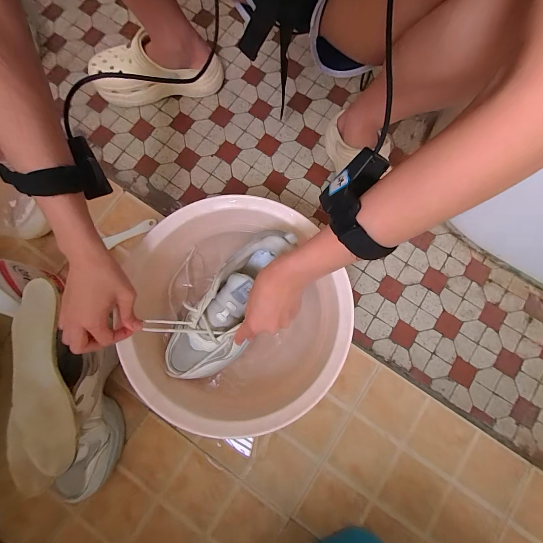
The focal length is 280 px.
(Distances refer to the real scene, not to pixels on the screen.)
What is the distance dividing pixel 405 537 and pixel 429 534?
4.1cm

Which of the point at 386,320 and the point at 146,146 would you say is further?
the point at 146,146

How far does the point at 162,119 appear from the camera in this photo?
23.78 inches

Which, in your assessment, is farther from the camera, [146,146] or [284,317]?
[146,146]

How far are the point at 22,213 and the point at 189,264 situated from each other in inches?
14.51

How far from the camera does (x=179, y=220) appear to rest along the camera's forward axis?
44.2 cm

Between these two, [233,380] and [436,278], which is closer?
[233,380]

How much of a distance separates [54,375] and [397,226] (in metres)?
0.45

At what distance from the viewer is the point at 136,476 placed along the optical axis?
1.542ft

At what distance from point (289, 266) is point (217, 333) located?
0.589 feet

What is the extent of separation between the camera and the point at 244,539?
0.46 m

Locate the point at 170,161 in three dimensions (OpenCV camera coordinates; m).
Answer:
(-0.213, -0.232, 0.586)

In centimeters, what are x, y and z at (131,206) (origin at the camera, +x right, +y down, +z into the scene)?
(-28.3, -13.1, 56.3)

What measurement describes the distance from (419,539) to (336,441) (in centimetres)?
19.8

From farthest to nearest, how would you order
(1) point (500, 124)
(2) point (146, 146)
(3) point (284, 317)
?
1. (2) point (146, 146)
2. (3) point (284, 317)
3. (1) point (500, 124)

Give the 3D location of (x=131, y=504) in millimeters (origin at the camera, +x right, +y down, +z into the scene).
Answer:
(-234, 389, 464)

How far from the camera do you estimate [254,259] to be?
46.4 cm

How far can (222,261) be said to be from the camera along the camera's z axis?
519mm

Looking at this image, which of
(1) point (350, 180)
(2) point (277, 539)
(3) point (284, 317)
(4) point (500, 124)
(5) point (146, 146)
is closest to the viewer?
(4) point (500, 124)

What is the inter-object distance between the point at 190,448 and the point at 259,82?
747 mm

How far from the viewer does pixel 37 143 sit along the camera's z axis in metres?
0.27

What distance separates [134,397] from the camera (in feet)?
1.63

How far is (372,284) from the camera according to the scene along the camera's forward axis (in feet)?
1.75
